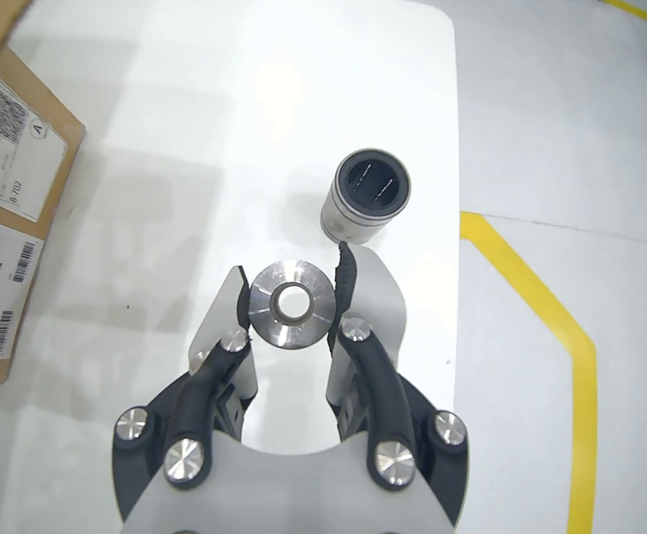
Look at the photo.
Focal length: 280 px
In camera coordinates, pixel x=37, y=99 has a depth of 0.17 metres.
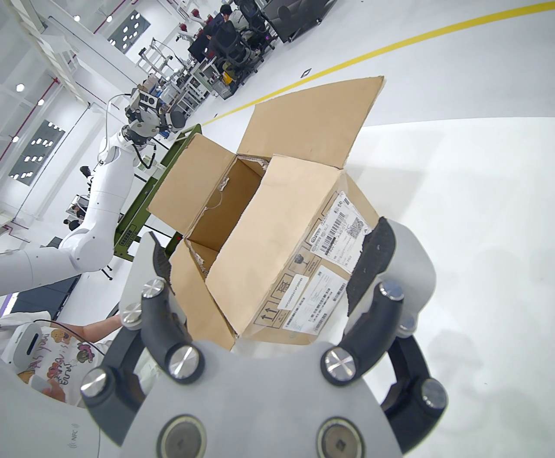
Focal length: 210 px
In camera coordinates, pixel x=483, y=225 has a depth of 0.24 metres.
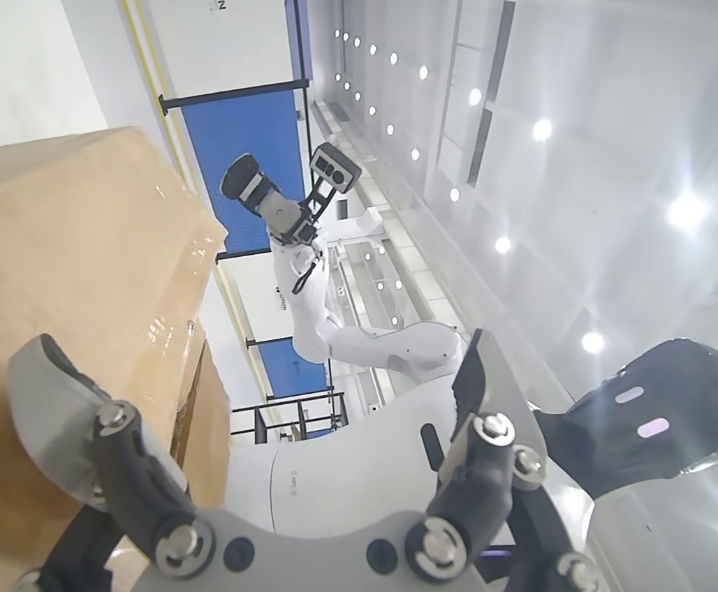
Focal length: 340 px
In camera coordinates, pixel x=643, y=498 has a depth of 3.41 metres.
